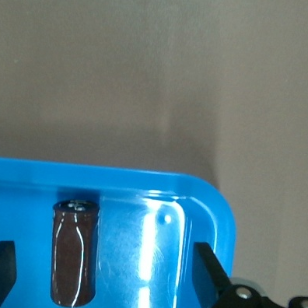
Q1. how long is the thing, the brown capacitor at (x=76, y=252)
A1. The real-world length of the brown capacitor at (x=76, y=252) comes to approximately 66 millimeters.

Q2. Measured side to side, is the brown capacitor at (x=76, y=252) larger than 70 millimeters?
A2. no

